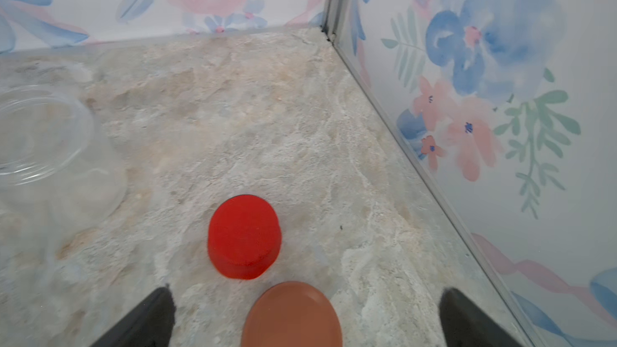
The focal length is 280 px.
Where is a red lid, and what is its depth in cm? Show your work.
Position in the image: (244, 235)
Opposite edges: (207, 235), (281, 239)
Span in the image = sqrt((281 - 207)**2 + (239 - 235)**2) = 74 px
Real span ~ 6.7 cm
Depth = focal length * real span / span in the image = 280 * 6.7 / 74 = 25.4 cm
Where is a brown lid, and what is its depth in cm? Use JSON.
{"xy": [291, 334], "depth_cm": 22.7}
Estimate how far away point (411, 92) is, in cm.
40.3
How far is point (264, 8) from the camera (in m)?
0.514
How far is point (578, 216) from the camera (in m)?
0.241
